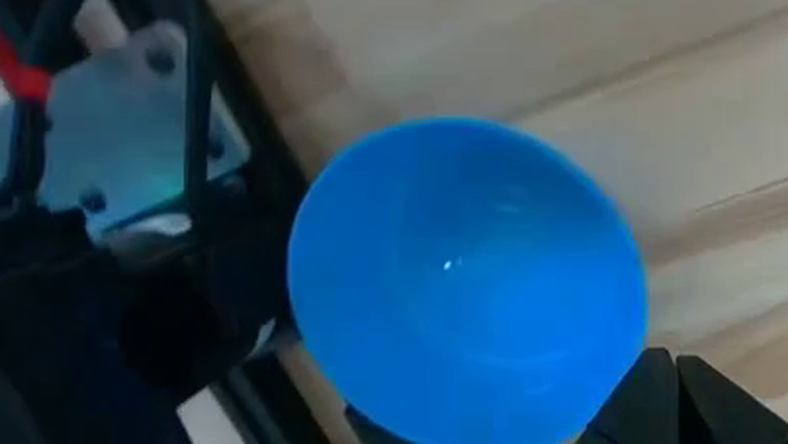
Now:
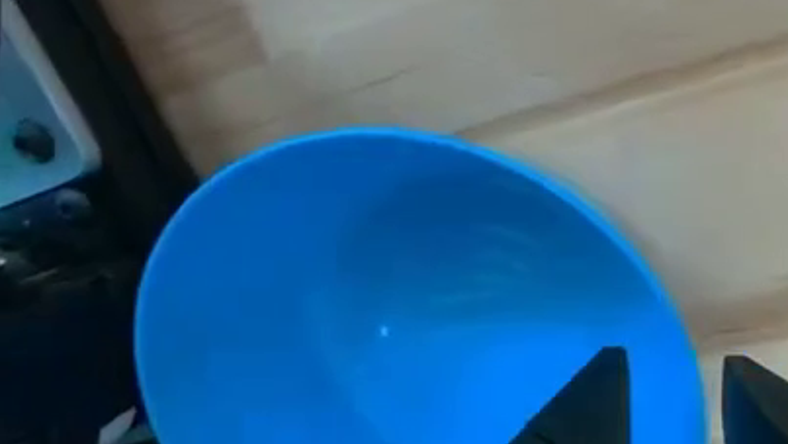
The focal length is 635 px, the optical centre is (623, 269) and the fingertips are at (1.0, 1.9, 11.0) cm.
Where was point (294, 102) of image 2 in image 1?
[367, 111]
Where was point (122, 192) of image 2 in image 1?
[261, 176]
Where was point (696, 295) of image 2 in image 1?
[645, 222]
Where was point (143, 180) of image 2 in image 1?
[271, 170]
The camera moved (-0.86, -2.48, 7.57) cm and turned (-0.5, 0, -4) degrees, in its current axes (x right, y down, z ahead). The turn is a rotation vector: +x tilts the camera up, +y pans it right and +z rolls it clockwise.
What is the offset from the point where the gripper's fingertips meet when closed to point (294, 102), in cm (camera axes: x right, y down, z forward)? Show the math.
Same point in image 1: (367, 111)
Lens distortion: small
With the camera's turn undone = (367, 111) rotated by (0.5, 0, 4) degrees = (378, 88)
Shift in x = 378 - 294 = 84 px
Pixels from centre = 378 - 623 = -245 px
Depth = (focal length × move right - pixels from centre × move ahead) / shift = (635 × (-0.86) - (-245) × 7.57) / 84 = (-546.1 - (-1854.65)) / 84 = 1308.55 / 84 = 15.6 cm
Right of the camera = (x - centre x) × depth / focal length = (294 - 623) × 15.6 / 635 = -8.1 cm
Down from the camera = (y - centre y) × depth / focal length = (102 - 269) × 15.6 / 635 = -4.1 cm
Offset = (right, down, depth) - fingertips = (-8.1, -4.1, 15.6) - (1.0, 1.9, 11.0) = (-9.1, -6.0, 4.6) cm
Between the fingers? no
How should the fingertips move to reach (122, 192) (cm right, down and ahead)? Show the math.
Same point in image 1: (261, 176)
Lens distortion: small
With the camera's turn undone = (261, 176) rotated by (0.5, 0, 4) degrees = (268, 145)
Shift in x = 268 - 122 = 146 px
Pixels from centre = 268 - 623 = -355 px
Depth = (focal length × move right - pixels from centre × move ahead) / shift = (635 × (-0.86) - (-355) × 7.57) / 146 = (-546.1 - (-2687.35)) / 146 = 2141.25 / 146 = 14.7 cm
Right of the camera ≈ -11.8 cm
Down from the camera ≈ -1.8 cm
Offset = (right, down, depth) - fingertips = (-11.8, -1.8, 14.7) - (1.0, 1.9, 11.0) = (-12.8, -3.7, 3.7) cm
Between the fingers? no
